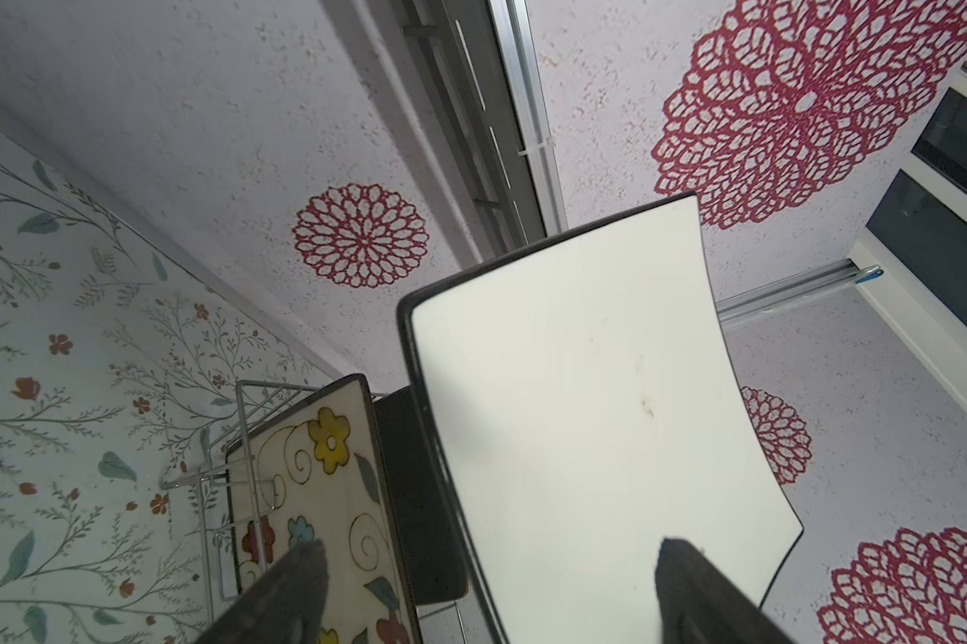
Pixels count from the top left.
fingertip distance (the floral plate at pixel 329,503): 0.28 metres.
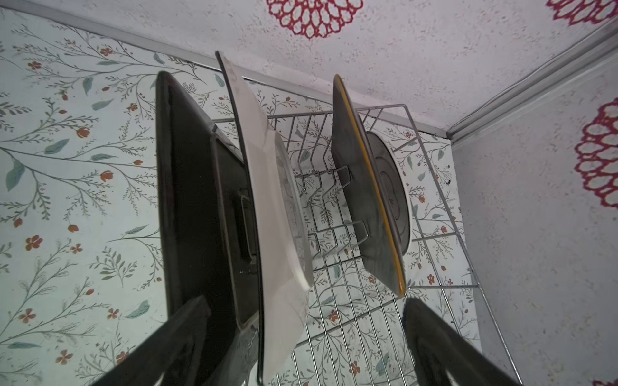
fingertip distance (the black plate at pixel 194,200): 0.10 metres.
